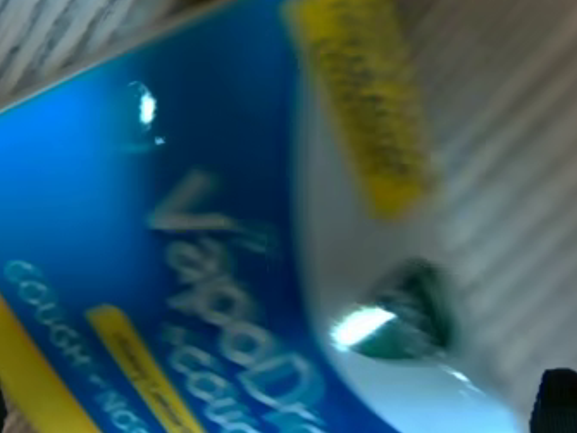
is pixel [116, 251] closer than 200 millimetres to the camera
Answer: Yes
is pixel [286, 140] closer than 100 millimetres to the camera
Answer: Yes
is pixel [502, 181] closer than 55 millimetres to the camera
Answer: No
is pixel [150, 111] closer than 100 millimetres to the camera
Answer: Yes
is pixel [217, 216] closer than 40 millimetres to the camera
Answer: No
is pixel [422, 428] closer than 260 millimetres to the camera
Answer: Yes
